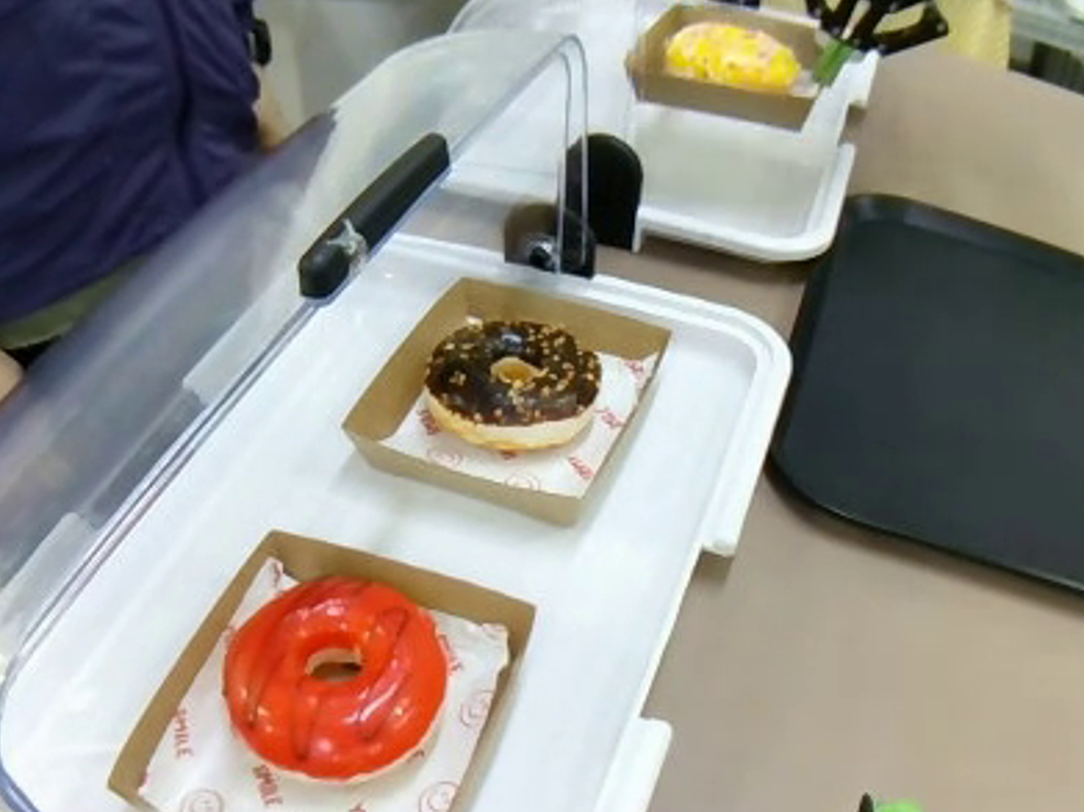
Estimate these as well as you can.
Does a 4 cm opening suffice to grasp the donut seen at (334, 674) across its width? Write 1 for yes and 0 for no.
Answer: 0
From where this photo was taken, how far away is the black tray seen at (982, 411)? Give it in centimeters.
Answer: 55.5
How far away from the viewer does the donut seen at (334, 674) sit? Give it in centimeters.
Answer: 40.4
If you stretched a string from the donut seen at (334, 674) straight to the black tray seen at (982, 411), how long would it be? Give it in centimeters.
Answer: 40.9
